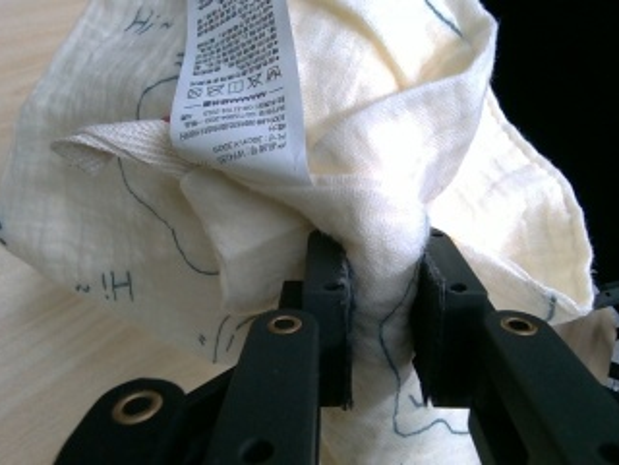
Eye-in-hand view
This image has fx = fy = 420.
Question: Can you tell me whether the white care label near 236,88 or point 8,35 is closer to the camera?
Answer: the white care label near 236,88

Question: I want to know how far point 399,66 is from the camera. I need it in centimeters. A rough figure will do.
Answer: 12 cm

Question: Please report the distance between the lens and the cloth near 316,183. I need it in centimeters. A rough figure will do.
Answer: 9 cm

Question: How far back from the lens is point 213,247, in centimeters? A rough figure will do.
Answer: 10 cm

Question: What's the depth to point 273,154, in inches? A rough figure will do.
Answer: 4 in

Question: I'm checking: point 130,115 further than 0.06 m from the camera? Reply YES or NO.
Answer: YES

